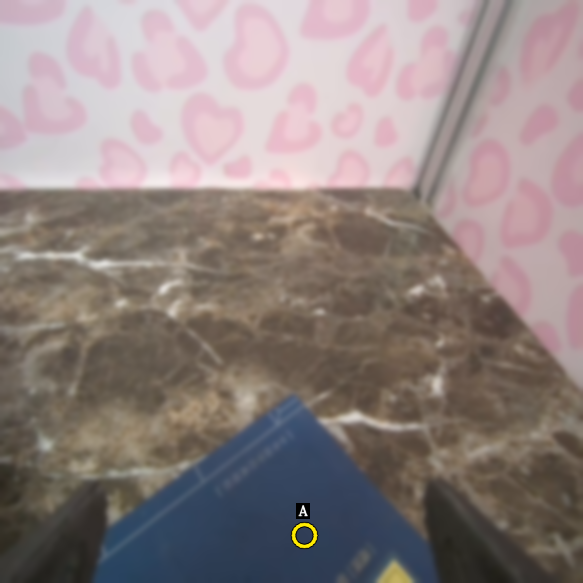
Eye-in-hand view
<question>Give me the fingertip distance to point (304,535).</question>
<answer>87 mm</answer>
